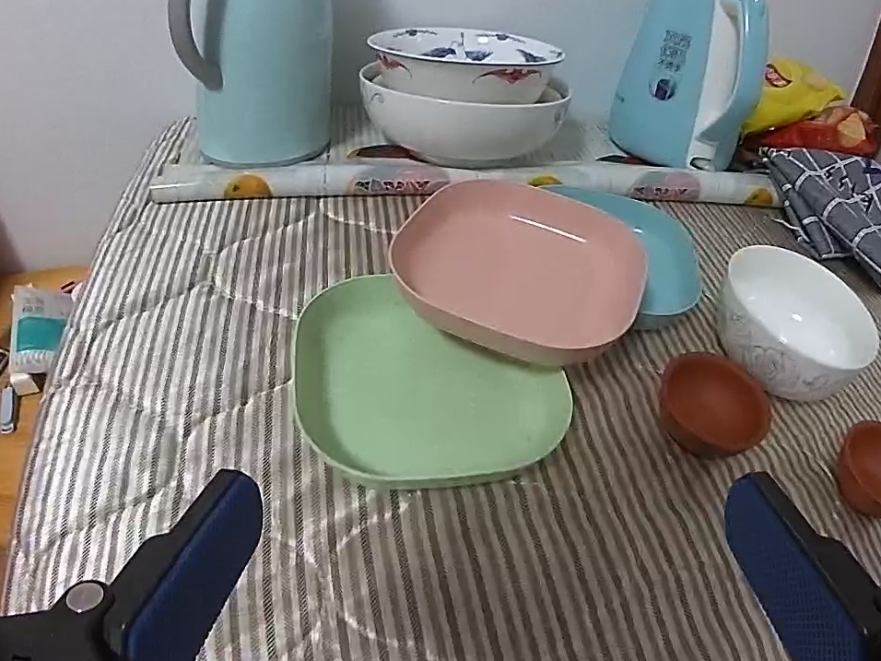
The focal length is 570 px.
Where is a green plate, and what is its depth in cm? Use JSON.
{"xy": [403, 405], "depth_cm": 30.1}
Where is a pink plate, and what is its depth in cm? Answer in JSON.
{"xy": [521, 271], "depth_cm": 35.1}
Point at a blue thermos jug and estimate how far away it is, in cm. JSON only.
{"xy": [260, 64], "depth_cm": 39.6}
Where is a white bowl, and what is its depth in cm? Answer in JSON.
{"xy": [792, 321], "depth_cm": 38.3}
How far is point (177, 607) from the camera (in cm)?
7.1
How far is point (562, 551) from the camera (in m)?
0.254
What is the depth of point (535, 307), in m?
0.330
